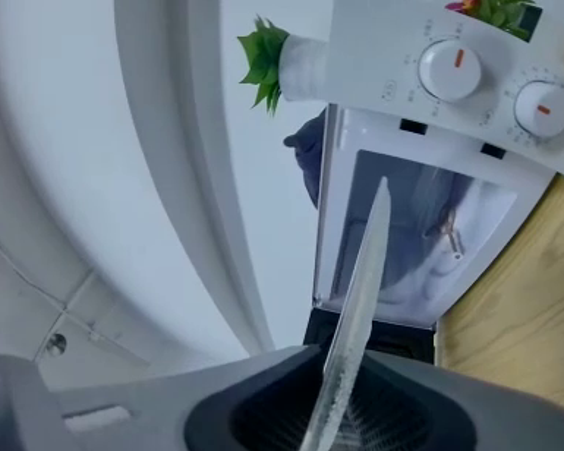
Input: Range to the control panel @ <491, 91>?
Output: The control panel @ <491, 91> is at a depth of 10.1 centimeters.
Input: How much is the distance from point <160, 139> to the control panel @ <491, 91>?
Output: The 3D distance between point <160, 139> and the control panel @ <491, 91> comes to 68.2 centimeters.
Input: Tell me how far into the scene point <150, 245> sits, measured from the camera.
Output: The photo places point <150, 245> at a depth of 86.4 centimeters.
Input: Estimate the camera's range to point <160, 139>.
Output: In this image, the depth of point <160, 139> is roughly 57.5 centimeters.
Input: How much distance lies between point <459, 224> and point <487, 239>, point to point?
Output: A straight line from point <459, 224> to point <487, 239> would be 7.3 centimeters long.
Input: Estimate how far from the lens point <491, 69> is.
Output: Point <491, 69> has a depth from the camera of 9.3 centimeters.
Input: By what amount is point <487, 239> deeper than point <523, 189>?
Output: How much farther point <487, 239> is than point <523, 189> from the camera: 5.2 centimeters.
